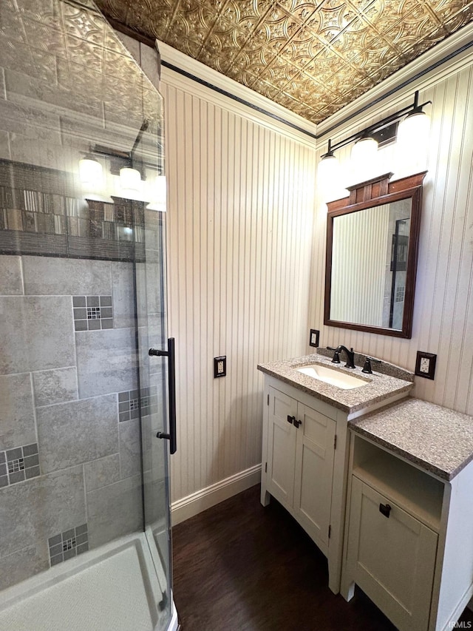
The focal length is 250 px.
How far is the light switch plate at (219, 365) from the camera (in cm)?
165.9
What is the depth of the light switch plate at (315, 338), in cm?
203.1
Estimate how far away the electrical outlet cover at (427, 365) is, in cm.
138.1
